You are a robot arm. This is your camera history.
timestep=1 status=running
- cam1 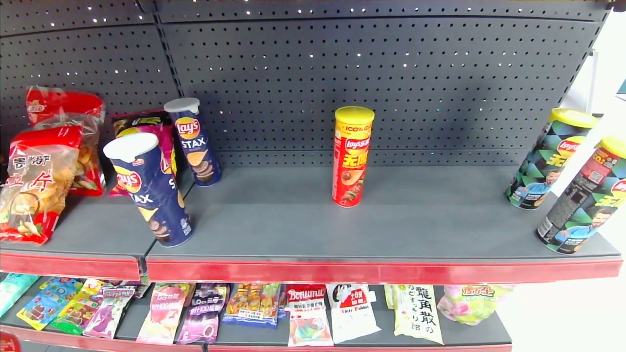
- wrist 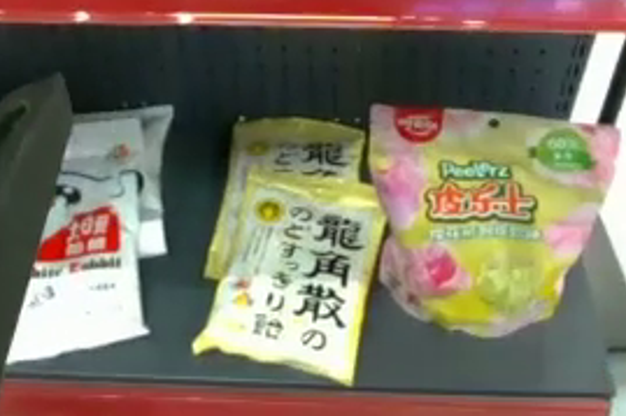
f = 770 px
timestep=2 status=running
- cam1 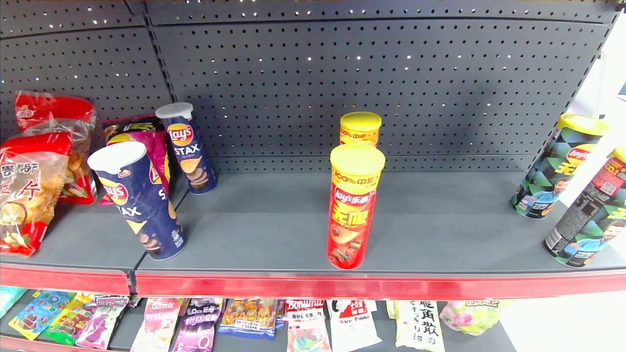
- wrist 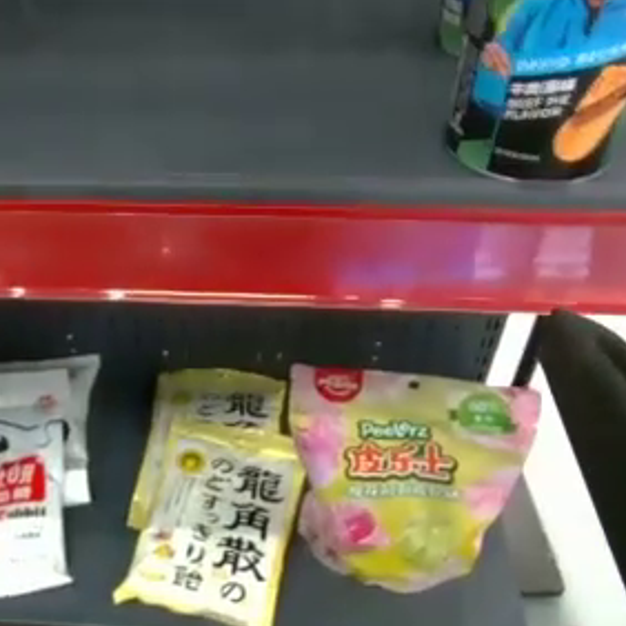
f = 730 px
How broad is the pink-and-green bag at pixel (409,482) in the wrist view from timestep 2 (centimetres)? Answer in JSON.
{"estimate_cm": 15.3}
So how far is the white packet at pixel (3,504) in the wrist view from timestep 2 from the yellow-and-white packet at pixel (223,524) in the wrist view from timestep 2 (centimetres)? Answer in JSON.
{"estimate_cm": 19.5}
